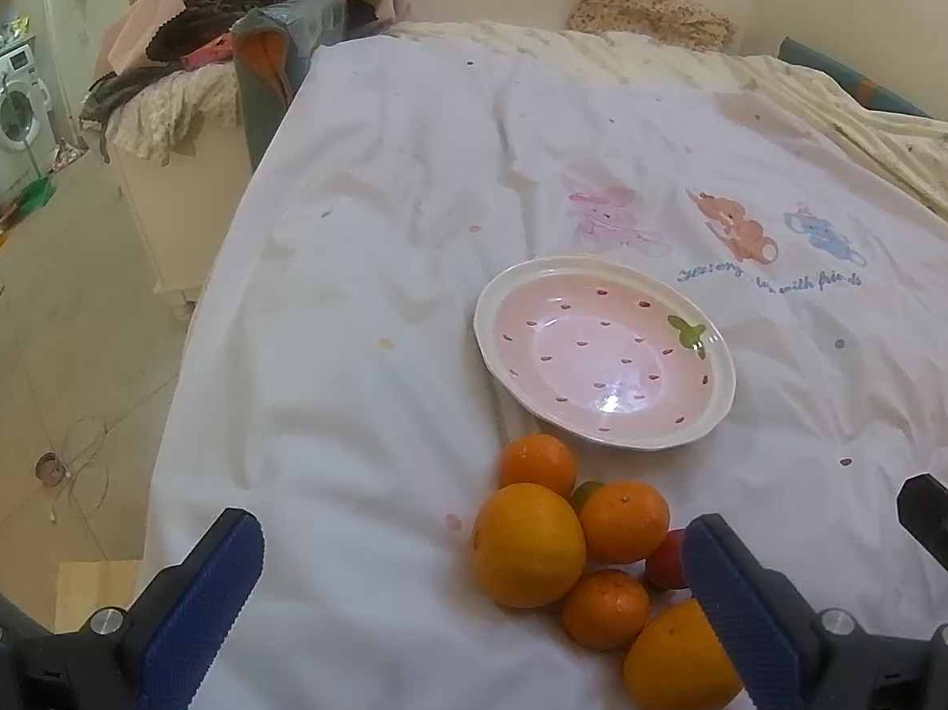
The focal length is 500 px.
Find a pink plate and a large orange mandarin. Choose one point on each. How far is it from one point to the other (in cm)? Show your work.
Pink plate: at (590, 342), depth ≈ 38.0 cm
Large orange mandarin: at (528, 541), depth ≈ 21.3 cm
Gap across the image ≈ 12.0 cm
Depth gap = 38.0 - 21.3 = 16.7 cm
Distance = √(gap across the image² + depth gap²) = √(12.0² + 16.7²) = 20.6 cm
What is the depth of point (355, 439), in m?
0.27
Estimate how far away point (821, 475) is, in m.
0.28
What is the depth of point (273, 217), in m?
0.42
